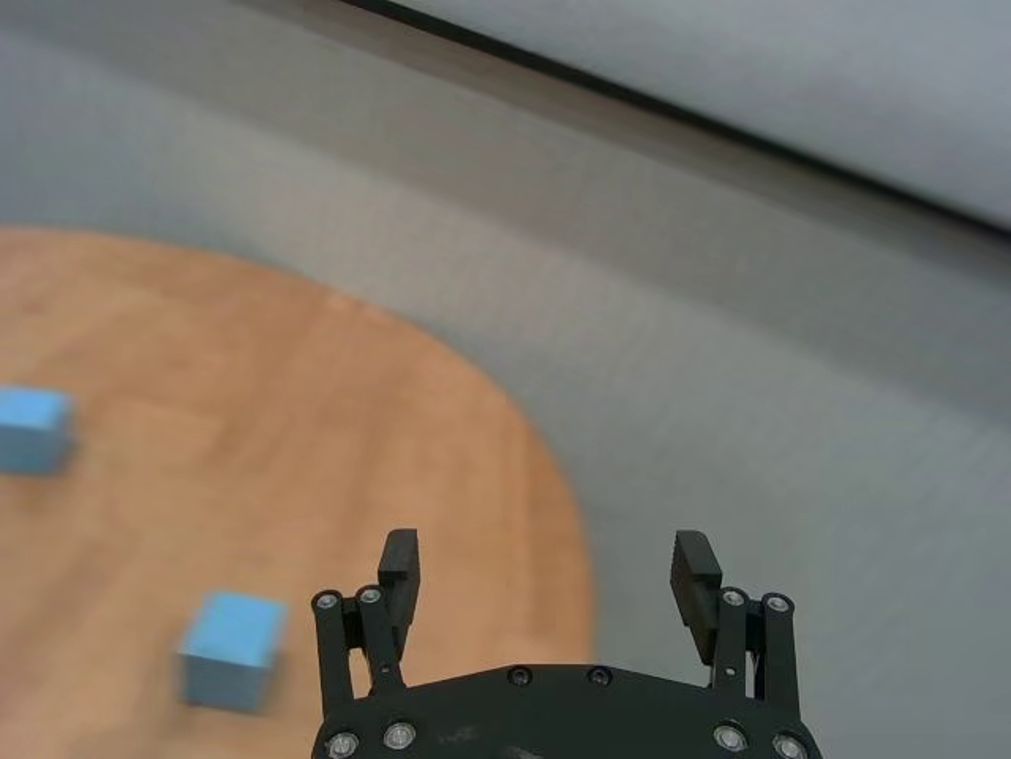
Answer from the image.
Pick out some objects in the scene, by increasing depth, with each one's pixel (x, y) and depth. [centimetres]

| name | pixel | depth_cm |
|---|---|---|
| blue cube | [228, 653] | 23.2 |
| blue cube | [35, 422] | 30.0 |

